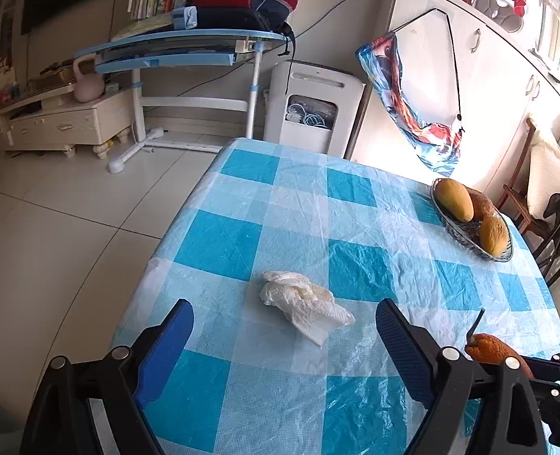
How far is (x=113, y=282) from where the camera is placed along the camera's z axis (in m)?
0.577

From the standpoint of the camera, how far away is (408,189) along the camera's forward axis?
0.288 meters

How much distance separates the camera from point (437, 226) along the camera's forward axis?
0.806ft

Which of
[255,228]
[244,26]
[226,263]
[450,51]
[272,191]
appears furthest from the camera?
[450,51]

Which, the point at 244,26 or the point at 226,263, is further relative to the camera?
the point at 244,26

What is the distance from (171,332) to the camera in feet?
0.289

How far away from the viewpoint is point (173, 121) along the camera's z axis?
4.060ft

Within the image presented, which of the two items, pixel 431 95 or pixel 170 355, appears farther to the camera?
pixel 431 95

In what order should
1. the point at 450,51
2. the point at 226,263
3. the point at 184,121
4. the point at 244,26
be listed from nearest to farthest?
the point at 226,263
the point at 244,26
the point at 450,51
the point at 184,121

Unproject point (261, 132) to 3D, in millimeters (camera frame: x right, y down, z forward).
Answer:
(-87, -440, 1088)

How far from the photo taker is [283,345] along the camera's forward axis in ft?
0.440

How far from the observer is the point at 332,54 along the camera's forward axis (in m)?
0.913

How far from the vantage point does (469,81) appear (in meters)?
0.660

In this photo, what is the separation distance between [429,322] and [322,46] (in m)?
1.159

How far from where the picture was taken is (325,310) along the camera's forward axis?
0.449 feet

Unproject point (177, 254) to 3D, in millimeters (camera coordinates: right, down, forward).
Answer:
(-73, 19, 166)

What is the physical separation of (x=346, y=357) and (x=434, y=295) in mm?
103

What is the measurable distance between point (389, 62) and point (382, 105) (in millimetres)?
189

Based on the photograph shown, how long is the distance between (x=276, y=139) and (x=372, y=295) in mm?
944

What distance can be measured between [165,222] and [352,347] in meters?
0.777

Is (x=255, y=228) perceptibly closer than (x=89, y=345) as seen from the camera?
Yes

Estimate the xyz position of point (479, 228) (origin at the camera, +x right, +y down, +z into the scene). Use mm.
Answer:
(251, -1, 240)

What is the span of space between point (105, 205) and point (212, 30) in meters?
0.719
